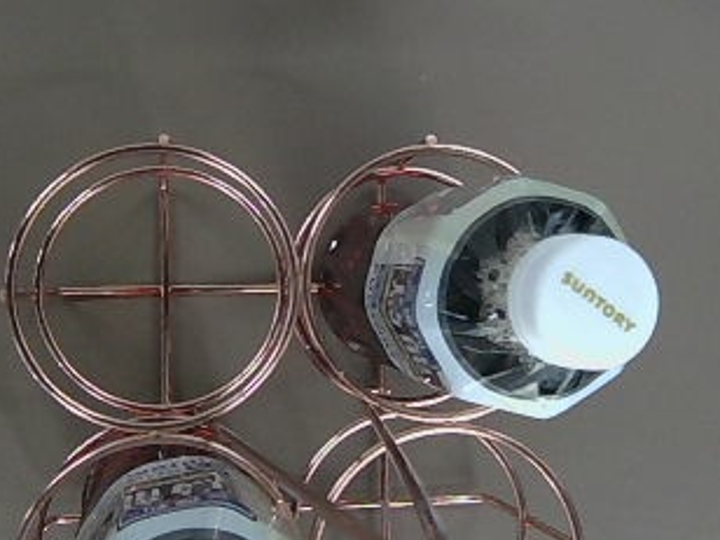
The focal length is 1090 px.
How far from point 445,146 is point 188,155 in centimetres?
10.6

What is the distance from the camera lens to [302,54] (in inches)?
17.54

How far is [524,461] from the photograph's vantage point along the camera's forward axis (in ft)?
1.515

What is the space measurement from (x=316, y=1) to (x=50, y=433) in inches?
8.06

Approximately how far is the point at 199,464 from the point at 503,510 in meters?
0.159

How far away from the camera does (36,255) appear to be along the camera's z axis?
1.413 feet

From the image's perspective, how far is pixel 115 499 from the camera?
1.095 ft

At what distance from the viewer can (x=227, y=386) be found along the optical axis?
0.436 metres

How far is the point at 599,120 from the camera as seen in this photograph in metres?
0.464

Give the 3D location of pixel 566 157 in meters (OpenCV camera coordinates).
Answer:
(0.088, -0.048, 0.462)

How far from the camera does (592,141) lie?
464 millimetres

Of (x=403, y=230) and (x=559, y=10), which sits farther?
(x=559, y=10)

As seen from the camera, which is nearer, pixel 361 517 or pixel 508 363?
pixel 508 363

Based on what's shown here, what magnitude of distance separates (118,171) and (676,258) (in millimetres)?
239

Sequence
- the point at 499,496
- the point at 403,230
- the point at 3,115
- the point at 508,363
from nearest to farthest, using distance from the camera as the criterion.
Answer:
the point at 508,363 < the point at 403,230 < the point at 3,115 < the point at 499,496

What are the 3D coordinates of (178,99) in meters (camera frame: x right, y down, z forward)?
(-0.073, -0.069, 0.438)

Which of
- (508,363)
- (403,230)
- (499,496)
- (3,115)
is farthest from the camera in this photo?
(499,496)

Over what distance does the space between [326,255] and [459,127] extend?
8.1 centimetres

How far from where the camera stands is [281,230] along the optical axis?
1.432 ft

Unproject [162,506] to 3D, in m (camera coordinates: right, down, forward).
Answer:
(-0.055, 0.066, 0.308)

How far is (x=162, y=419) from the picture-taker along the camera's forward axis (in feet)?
1.428

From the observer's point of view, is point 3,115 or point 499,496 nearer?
point 3,115

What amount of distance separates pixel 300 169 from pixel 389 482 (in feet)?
0.440
